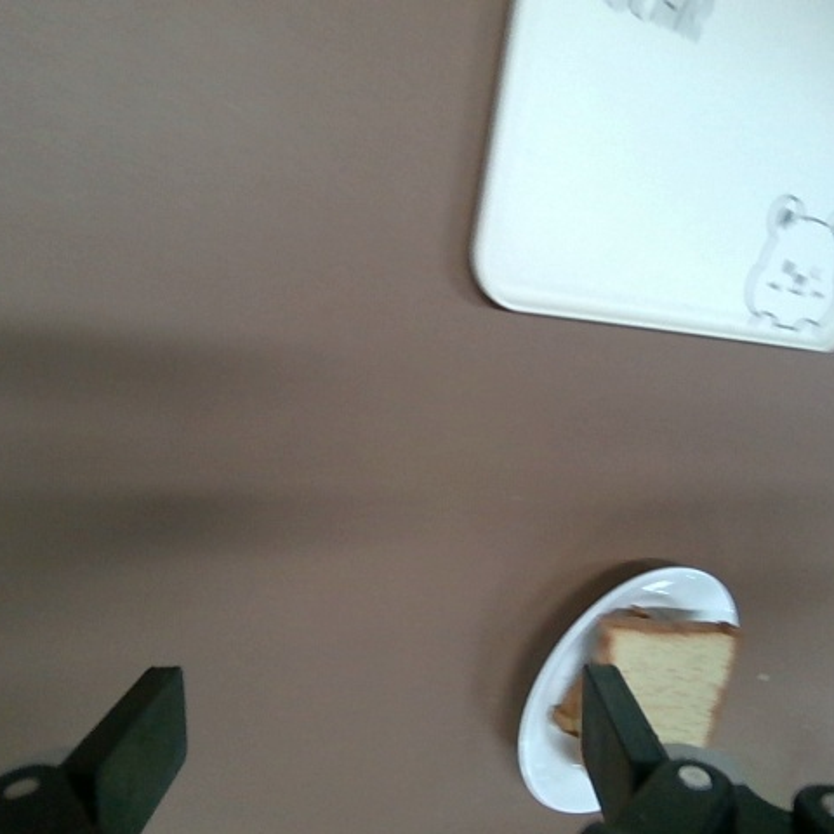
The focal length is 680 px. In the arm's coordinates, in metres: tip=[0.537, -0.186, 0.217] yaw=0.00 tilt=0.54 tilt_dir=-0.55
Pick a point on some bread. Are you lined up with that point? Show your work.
Bread: at (675, 664)
Going straight down, the gripper lands at: (214, 417)
Offset right in the picture: about 0.288 m
Offset up in the picture: about -0.227 m
Picture right, in the arm's axes = (cos(yaw), sin(yaw)) = (cos(0.00), sin(0.00)) = (1.000, 0.000)
Picture up, in the arm's axes = (-sin(yaw), cos(yaw)) = (0.000, 1.000)
Move = offset right * picture right + offset up * picture up = 0.288 * (1.000, 0.000) + (-0.227) * (0.000, 1.000) = (0.288, -0.227) m
Target = tip + move = (0.537, -0.186) + (0.288, -0.227) = (0.825, -0.413) m
Distance to move = sqrt(0.288^2 + (-0.227)^2) = 0.367 m
Lined up (within 0.02 m)? 0.367 >= 0.02, so no
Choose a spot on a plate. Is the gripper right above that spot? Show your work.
Plate: at (687, 591)
Going straight down, the gripper lands at: (214, 417)
Offset right in the picture: about 0.335 m
Offset up in the picture: about -0.200 m
Picture right, in the arm's axes = (cos(yaw), sin(yaw)) = (cos(0.00), sin(0.00)) = (1.000, 0.000)
Picture up, in the arm's axes = (-sin(yaw), cos(yaw)) = (0.000, 1.000)
Move = offset right * picture right + offset up * picture up = 0.335 * (1.000, 0.000) + (-0.200) * (0.000, 1.000) = (0.335, -0.200) m
Target = tip + move = (0.537, -0.186) + (0.335, -0.200) = (0.872, -0.386) m
Distance to move = sqrt(0.335^2 + (-0.200)^2) = 0.390 m
Lined up (within 0.02 m)? 0.390 >= 0.02, so no
